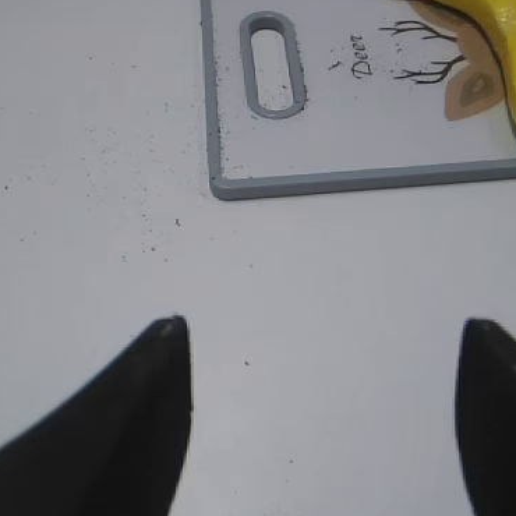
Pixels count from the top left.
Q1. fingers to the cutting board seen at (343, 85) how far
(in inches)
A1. 14.6 inches

